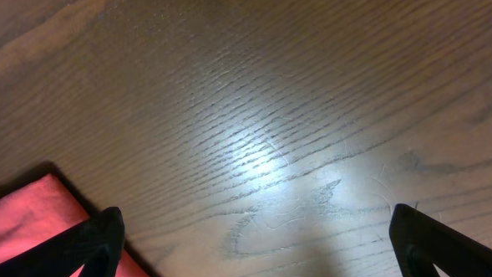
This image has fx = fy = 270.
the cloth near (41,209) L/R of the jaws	Left.
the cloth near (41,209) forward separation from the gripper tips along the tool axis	0.10 metres.
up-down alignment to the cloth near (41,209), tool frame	0.08 metres down.
